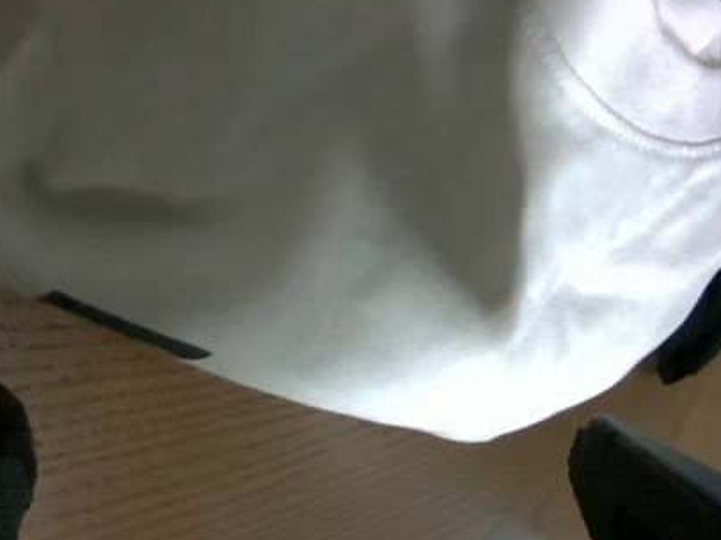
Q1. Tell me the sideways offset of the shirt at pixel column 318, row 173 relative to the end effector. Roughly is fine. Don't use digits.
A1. three millimetres right

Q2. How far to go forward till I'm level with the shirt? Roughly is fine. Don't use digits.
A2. seven millimetres

